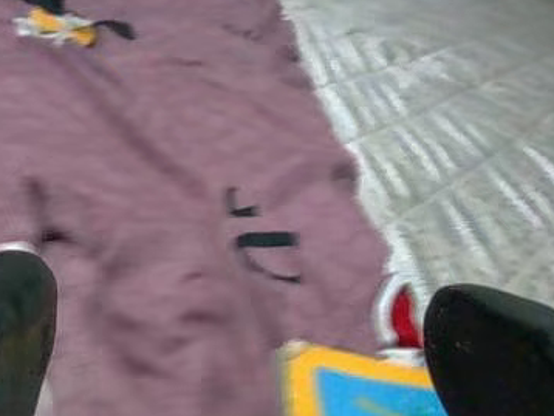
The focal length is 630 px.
Estimate the distance between the camera and point column 215, row 31. I need it in cm. Answer in a sentence. -> Point column 215, row 31 appears at a camera distance of 69 cm.
Between point column 87, row 218 and point column 67, row 147, how much farther out is the latter? I need it in cm. Answer in a sentence. -> Relative to the camera, point column 67, row 147 is deeper than point column 87, row 218 by 17 cm.
I'd like the distance from the camera to point column 410, row 143. I need it in cm. Answer in a sentence. -> The depth of point column 410, row 143 is 65 cm.
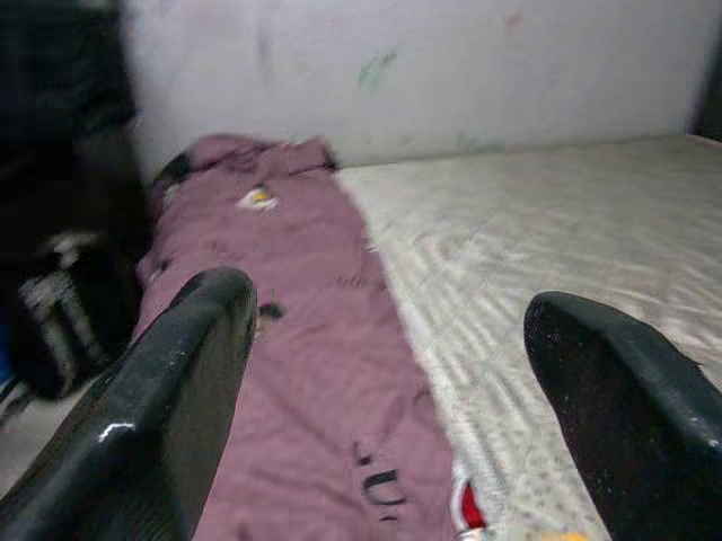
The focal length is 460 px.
Estimate the distance between the camera and point column 536, row 498. I need it in cm. Answer in a sentence. -> Point column 536, row 498 appears at a camera distance of 48 cm.
Between point column 491, row 435 and point column 91, row 251, how much farther out is the latter? I need it in cm. Answer in a sentence. -> Relative to the camera, point column 91, row 251 is deeper than point column 491, row 435 by 48 cm.
I'd like the distance from the camera to point column 583, row 325. I need it in cm. Answer in a sentence. -> The depth of point column 583, row 325 is 8 cm.
